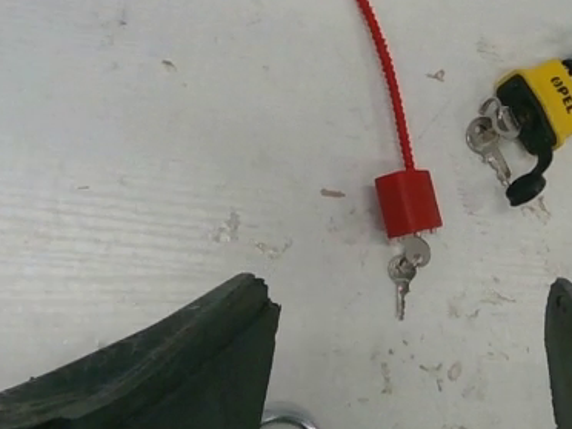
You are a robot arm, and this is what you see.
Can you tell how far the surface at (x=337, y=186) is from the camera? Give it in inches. 13.3
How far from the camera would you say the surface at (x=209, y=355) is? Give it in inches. 4.4
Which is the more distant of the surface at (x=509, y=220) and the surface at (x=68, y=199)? surface at (x=509, y=220)
